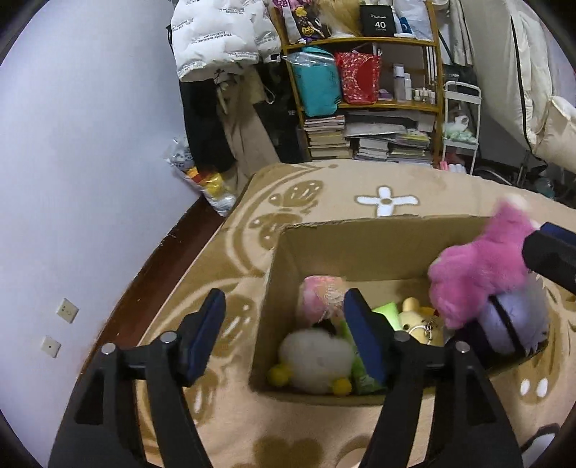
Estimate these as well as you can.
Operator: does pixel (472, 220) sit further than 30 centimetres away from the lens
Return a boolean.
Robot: False
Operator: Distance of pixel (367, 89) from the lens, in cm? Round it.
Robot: Roughly 78 centimetres.
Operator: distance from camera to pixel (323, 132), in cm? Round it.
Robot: Roughly 97 centimetres.
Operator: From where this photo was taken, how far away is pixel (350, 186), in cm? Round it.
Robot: Roughly 42 centimetres.
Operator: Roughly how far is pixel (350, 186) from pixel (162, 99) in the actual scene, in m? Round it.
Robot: Roughly 1.03 metres.
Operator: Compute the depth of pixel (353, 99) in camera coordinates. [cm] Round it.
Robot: Roughly 83 centimetres.
